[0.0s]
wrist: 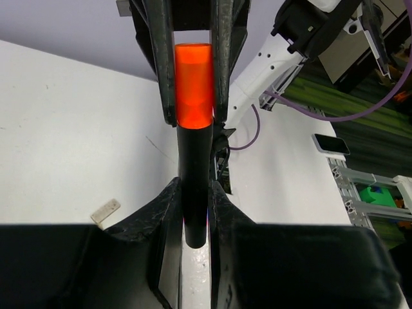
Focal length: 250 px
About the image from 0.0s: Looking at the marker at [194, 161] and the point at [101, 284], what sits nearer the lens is the point at [101, 284].
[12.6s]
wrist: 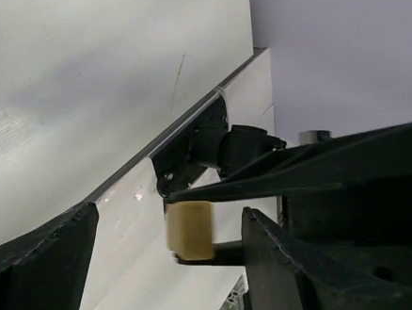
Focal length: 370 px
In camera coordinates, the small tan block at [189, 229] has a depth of 14cm.
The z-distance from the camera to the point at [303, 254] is 9cm.
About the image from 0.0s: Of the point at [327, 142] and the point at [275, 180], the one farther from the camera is the point at [327, 142].
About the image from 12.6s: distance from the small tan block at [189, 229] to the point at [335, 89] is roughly 68cm
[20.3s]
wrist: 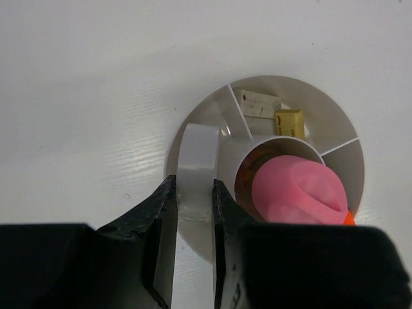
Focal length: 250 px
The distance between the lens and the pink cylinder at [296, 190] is 12cm.
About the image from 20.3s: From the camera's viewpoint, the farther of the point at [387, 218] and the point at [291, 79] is the point at [387, 218].
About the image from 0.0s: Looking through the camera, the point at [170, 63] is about 9cm away.
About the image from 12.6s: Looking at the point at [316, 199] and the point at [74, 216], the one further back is the point at [316, 199].
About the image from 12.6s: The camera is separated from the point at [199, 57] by 59cm.
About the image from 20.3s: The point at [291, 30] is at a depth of 27cm.
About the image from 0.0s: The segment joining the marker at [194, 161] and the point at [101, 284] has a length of 8cm.
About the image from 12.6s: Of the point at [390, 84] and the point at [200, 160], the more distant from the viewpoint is the point at [390, 84].
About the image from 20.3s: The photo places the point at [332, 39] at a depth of 27cm.
